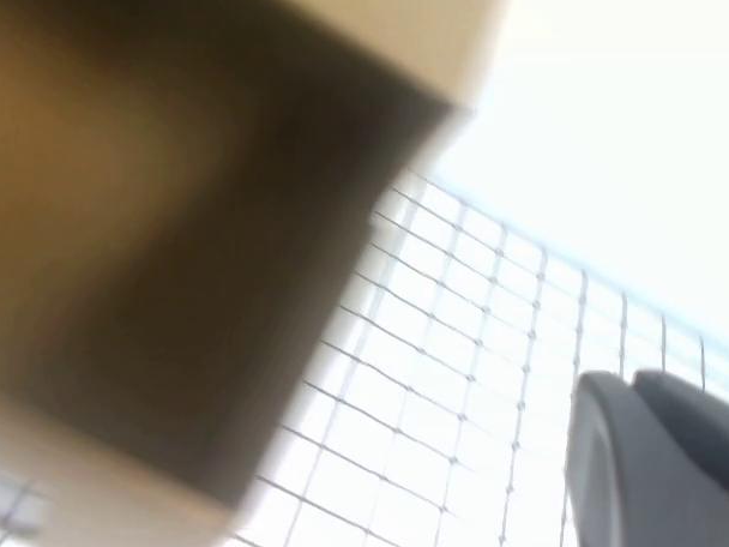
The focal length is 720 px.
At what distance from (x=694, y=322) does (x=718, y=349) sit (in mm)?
40

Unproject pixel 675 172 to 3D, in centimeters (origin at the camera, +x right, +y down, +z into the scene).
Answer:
(25.9, -8.4, 61.6)

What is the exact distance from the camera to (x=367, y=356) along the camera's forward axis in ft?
1.777

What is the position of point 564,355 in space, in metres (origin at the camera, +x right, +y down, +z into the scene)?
(0.173, 0.072, 0.634)

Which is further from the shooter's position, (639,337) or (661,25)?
(639,337)

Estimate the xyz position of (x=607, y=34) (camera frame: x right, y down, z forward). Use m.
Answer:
(0.181, -0.178, 0.551)

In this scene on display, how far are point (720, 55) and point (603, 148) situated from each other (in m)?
0.111

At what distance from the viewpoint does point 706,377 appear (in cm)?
70.2

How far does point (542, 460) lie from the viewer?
55.4cm

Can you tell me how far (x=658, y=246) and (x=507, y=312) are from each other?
0.159m

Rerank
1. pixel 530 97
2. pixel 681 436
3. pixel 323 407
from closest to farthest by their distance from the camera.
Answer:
pixel 681 436 → pixel 323 407 → pixel 530 97

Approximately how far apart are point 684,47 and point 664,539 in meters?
0.551

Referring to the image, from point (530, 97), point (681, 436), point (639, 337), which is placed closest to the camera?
point (681, 436)

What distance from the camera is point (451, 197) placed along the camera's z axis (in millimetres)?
696

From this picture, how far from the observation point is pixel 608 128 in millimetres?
605

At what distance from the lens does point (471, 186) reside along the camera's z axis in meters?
0.681

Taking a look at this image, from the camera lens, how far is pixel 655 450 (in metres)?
0.088

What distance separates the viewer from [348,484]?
1.549 ft

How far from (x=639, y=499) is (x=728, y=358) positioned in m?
0.738

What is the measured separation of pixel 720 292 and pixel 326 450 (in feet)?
1.404

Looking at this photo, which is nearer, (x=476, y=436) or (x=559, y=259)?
(x=476, y=436)

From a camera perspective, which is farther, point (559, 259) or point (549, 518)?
point (559, 259)

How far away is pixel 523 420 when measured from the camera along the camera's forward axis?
56.9 centimetres
